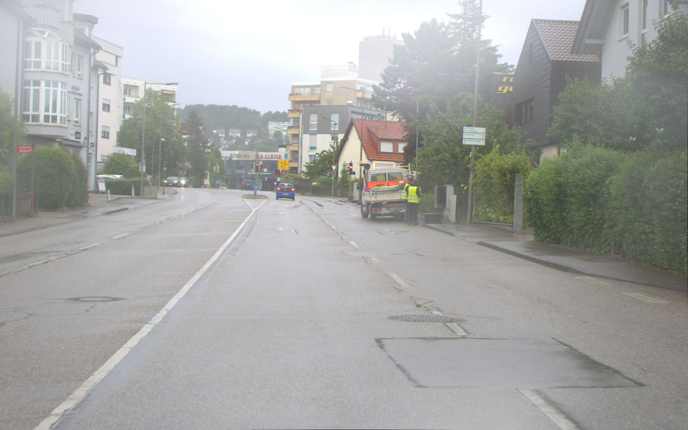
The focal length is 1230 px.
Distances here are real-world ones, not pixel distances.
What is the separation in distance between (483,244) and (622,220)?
566 cm

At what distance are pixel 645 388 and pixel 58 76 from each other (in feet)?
207

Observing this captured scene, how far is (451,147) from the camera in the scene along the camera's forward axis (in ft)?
166

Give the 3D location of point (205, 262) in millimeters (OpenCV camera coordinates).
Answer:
(-2580, 981, 23171)

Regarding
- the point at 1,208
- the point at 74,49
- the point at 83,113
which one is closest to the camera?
the point at 1,208

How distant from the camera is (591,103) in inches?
1208

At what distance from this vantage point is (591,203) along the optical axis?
27077mm

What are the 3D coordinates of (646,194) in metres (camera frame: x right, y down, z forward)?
(5.79, -0.31, 23.35)

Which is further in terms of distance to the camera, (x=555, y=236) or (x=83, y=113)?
(x=83, y=113)

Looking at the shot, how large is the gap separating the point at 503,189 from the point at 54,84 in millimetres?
36091

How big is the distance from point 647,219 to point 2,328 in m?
14.1

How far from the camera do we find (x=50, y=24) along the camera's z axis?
228 ft

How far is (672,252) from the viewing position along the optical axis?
2232 centimetres

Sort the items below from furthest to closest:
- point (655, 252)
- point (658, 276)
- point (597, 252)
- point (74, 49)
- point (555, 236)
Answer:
1. point (74, 49)
2. point (555, 236)
3. point (597, 252)
4. point (655, 252)
5. point (658, 276)

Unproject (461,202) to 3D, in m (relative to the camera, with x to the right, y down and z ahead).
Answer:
(4.81, -0.32, 49.34)

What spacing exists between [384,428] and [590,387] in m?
2.44

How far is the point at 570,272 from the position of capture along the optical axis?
22.0 metres

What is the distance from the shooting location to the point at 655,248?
23201 millimetres

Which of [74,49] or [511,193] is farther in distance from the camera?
[74,49]

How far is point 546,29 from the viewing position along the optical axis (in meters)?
57.3

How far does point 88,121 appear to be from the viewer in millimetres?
78741

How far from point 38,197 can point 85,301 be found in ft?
109

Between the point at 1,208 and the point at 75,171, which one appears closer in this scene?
the point at 1,208
